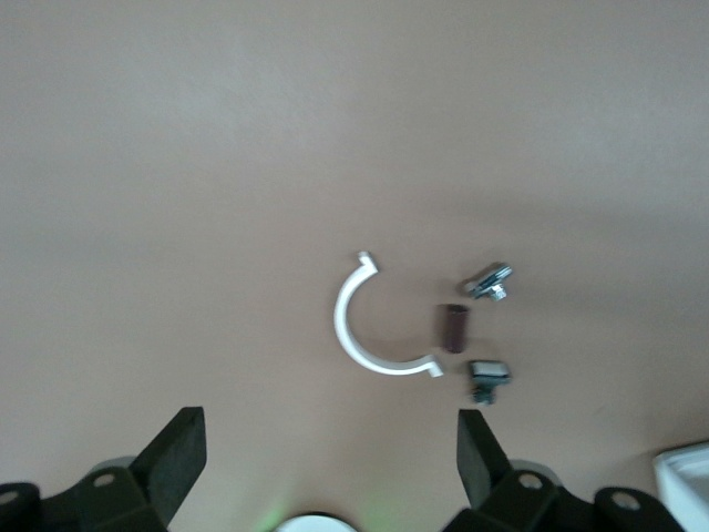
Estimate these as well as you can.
- pixel (562,498) vs pixel (178,334) farther: pixel (178,334)
- pixel (101,210) distance from lens: 22.6 inches
- front-most of pixel (89,460), pixel (17,147): pixel (17,147)
- pixel (545,366) depth value: 23.7 inches
- distance from camera to pixel (589,106): 19.9 inches
